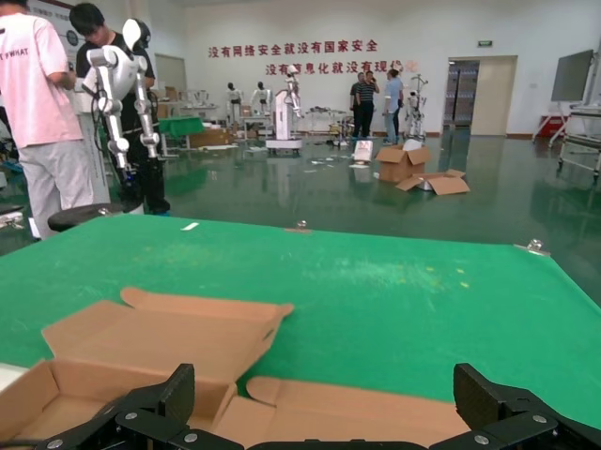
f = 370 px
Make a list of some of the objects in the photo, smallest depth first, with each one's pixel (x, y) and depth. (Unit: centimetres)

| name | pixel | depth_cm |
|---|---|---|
| open brown cardboard box | [279, 410] | 40.0 |
| open brown cardboard box | [102, 352] | 46.5 |
| metal binder clip | [535, 246] | 80.9 |
| metal binder clip | [301, 226] | 97.1 |
| black round stool | [62, 221] | 158.8 |
| white humanoid robot | [115, 72] | 221.5 |
| open brown cardboard box | [451, 182] | 342.7 |
| open brown cardboard box | [398, 164] | 371.6 |
| red box | [551, 127] | 562.2 |
| white humanoid robot | [287, 101] | 578.8 |
| white humanoid robot | [263, 95] | 658.6 |
| white humanoid robot | [235, 96] | 665.3 |

